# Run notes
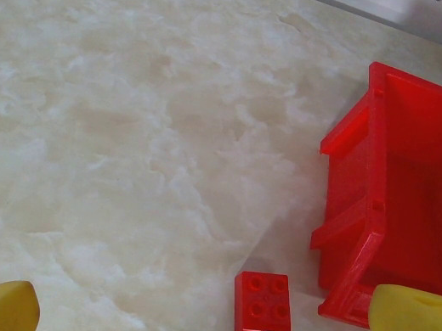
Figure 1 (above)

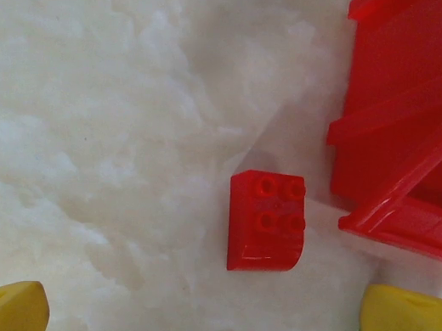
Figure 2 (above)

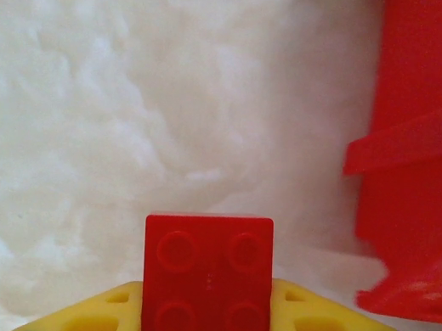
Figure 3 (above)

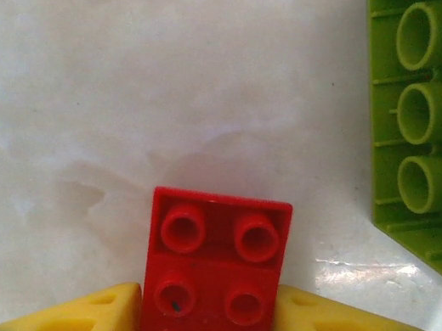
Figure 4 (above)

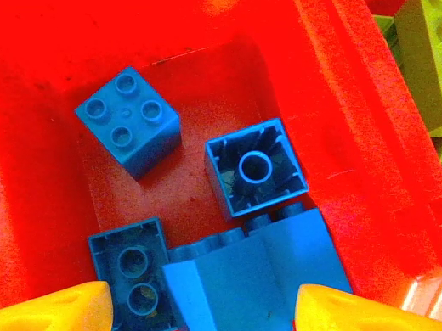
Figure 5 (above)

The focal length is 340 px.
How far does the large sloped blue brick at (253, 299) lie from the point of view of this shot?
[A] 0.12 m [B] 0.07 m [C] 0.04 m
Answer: A
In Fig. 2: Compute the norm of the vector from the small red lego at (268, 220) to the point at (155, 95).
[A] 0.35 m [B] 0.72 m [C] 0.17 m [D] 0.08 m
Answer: D
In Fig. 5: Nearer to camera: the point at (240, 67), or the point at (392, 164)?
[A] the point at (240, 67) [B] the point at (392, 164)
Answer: B
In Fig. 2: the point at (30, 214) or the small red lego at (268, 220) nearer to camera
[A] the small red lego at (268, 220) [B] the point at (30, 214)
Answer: B
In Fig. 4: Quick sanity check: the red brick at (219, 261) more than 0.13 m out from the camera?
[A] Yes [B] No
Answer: B
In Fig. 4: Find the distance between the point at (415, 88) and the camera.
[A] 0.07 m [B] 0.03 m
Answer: A
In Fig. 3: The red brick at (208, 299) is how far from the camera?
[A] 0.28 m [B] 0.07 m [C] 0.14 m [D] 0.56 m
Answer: B
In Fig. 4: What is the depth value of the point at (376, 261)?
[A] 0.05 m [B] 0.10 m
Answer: B
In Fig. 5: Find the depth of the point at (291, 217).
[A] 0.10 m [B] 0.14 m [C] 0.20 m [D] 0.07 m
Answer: B
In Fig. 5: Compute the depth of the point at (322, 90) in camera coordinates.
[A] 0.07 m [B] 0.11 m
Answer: B
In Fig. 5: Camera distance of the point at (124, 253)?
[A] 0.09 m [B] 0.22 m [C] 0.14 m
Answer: C
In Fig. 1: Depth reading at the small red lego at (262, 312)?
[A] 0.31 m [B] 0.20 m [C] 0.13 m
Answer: B
